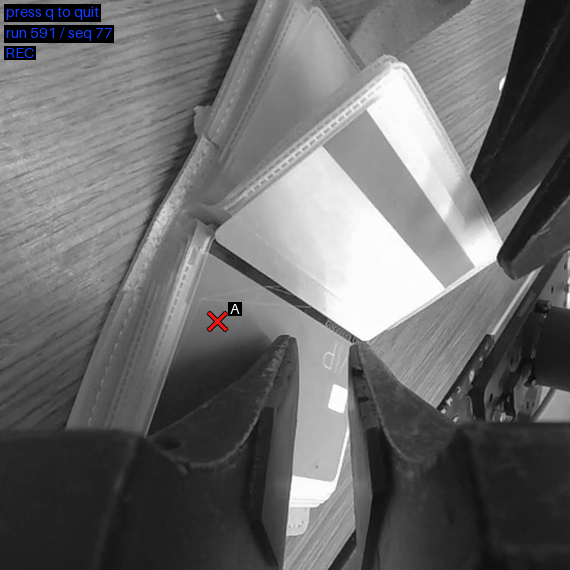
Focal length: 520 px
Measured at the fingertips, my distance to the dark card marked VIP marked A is 3 cm.
